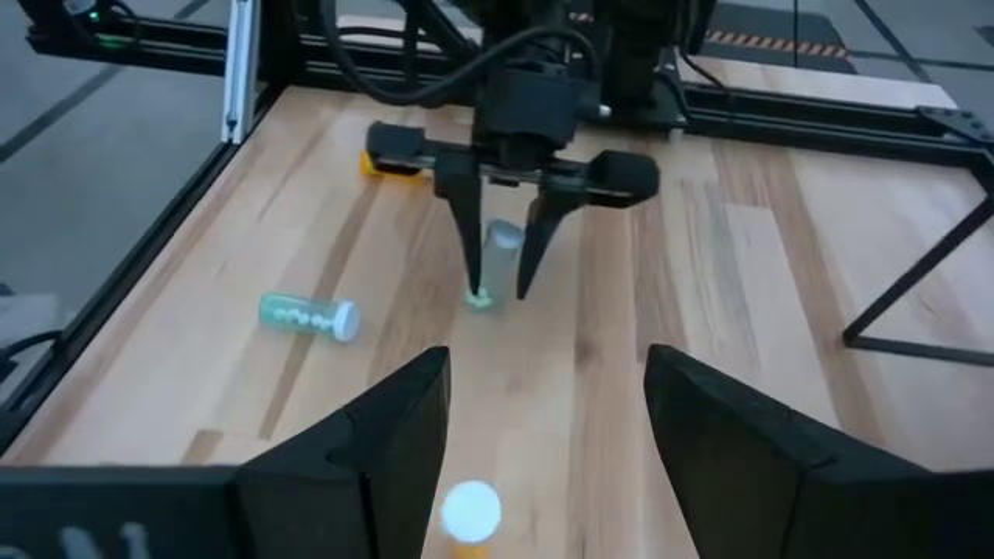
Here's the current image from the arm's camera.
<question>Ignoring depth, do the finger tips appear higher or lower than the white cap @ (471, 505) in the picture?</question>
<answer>In the picture, the finger tips appear higher than the white cap @ (471, 505).</answer>
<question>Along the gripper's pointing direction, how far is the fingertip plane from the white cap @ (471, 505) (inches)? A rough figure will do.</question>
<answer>Approx. 3 inches.</answer>
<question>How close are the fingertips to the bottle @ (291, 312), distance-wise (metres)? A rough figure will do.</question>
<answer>0.27 metres, roughly.</answer>
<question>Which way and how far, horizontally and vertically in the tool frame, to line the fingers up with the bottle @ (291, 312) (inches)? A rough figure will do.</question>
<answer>Shift 6 inches left and 3 inches down.</answer>
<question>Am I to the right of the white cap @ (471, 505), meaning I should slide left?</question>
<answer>Yes</answer>
